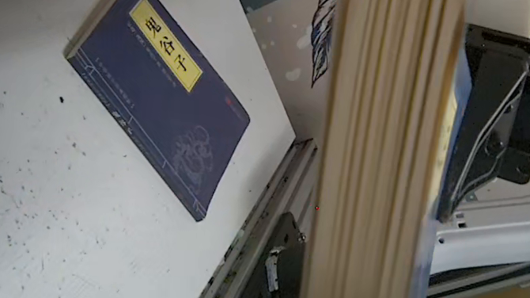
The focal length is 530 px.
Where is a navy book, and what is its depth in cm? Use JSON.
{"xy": [138, 62], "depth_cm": 47.3}
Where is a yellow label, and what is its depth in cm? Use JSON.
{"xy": [144, 12], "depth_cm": 50.0}
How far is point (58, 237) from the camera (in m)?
0.347
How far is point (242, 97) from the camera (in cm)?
68.1
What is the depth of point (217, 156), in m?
0.543
